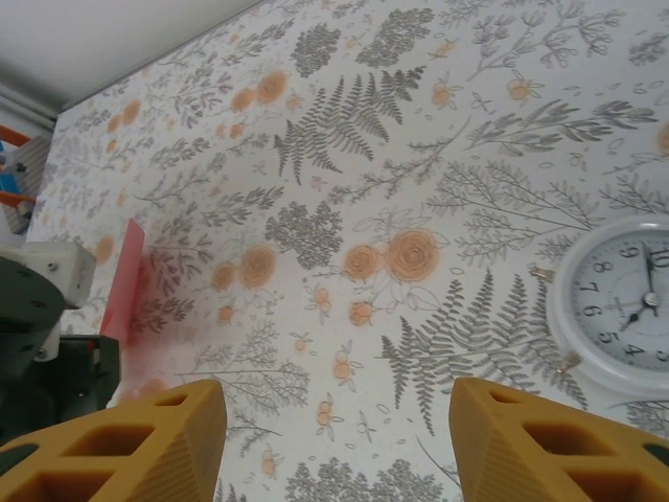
What depth does the camera see the white round clock near <627, 303> at? -> ~195 mm.
So how far away from us is the spot at <292, 72> in this picture? -> ~423 mm.
From the white round clock near <627, 303>, how far is the spot at <405, 65>? -> ~254 mm.
Could you tell me how far apart the spot at <319, 150> and the spot at <604, 197> really are? -> ~226 mm.
